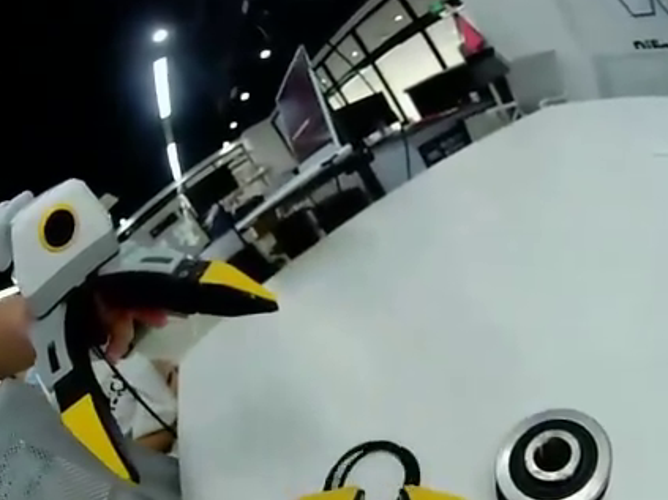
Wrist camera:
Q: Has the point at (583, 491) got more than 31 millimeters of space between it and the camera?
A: yes
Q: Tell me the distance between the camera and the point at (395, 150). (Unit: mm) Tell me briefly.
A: 1982 millimeters, roughly.
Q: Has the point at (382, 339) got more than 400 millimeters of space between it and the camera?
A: no
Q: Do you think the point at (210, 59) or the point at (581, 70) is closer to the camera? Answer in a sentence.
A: The point at (581, 70) sits closer.
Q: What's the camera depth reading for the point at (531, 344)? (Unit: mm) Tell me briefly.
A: About 146 millimeters.
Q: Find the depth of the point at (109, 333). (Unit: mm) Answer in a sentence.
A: It's roughly 209 millimeters from the lens.
